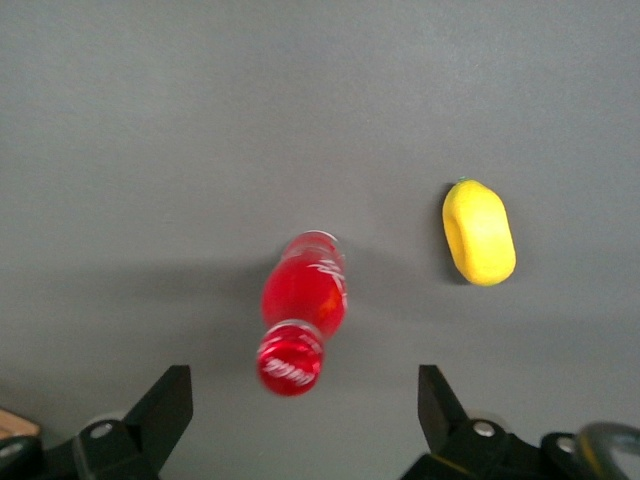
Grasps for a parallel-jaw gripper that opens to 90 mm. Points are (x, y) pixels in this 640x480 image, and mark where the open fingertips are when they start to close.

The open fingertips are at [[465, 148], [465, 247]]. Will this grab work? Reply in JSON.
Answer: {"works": false, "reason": "finger_hits_object"}

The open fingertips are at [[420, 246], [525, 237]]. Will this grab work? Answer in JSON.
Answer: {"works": true}

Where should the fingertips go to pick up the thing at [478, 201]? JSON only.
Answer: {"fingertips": [[424, 218], [518, 242]]}

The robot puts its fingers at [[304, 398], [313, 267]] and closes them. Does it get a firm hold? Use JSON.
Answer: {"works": true}

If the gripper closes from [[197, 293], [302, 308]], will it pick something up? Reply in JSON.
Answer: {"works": false, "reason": "finger_hits_object"}

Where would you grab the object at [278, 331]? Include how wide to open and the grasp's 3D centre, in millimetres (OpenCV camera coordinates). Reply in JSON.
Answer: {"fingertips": [[243, 325], [346, 343]], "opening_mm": 47, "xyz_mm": [-13, 43, 175]}

